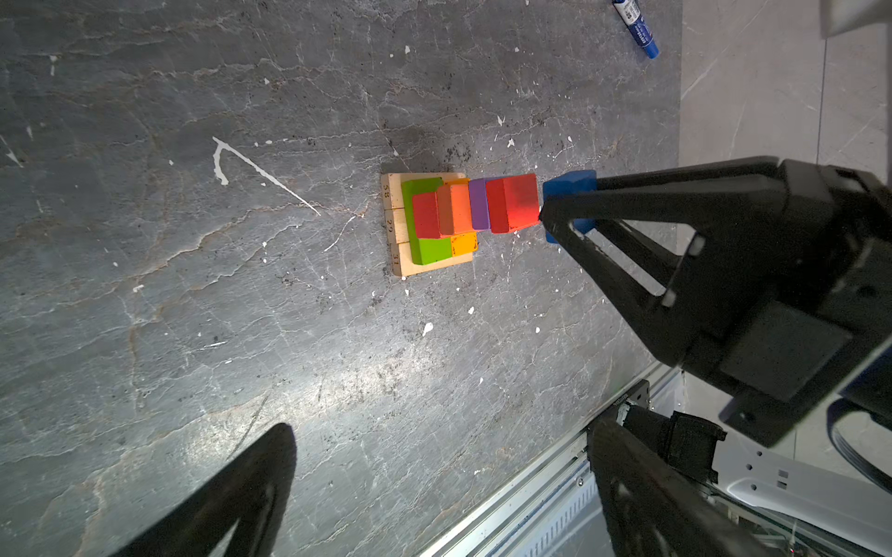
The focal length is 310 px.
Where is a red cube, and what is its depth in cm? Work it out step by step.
Location: (514, 203)
Endpoints: (510, 177), (516, 230)
Size in the image = sqrt((516 - 510)^2 + (230 - 177)^2) = 53 px
Actual size ≈ 2.9 cm
Depth = focal length * actual size / size in the image = 310 * 2.9 / 53 = 17.0 cm
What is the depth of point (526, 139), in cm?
34.2
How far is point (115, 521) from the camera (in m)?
0.166
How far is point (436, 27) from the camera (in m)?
0.265
